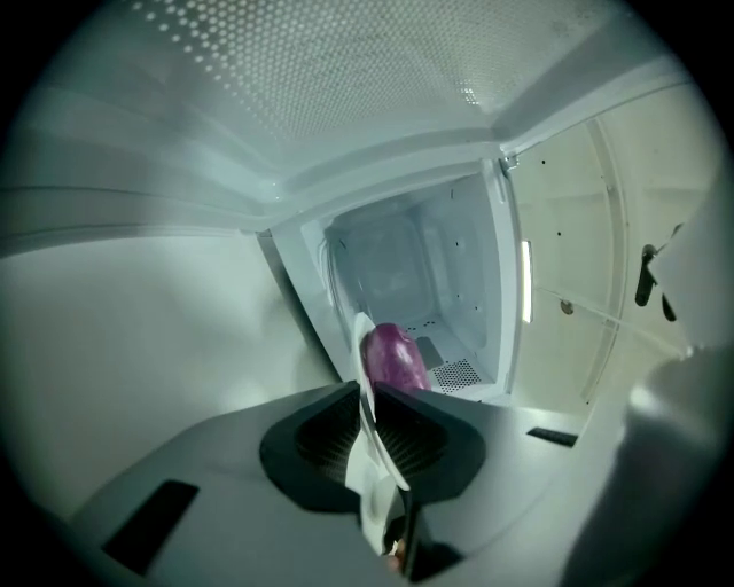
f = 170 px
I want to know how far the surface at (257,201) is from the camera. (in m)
Around 0.081 m.
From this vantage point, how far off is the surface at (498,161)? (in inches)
Around 4.6 in.
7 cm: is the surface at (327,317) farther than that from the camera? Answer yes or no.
Yes.
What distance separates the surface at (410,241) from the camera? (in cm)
Around 37.8 cm.
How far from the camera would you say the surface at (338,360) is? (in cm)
Around 18.0 cm.
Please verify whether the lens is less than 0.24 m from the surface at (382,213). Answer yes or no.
No.
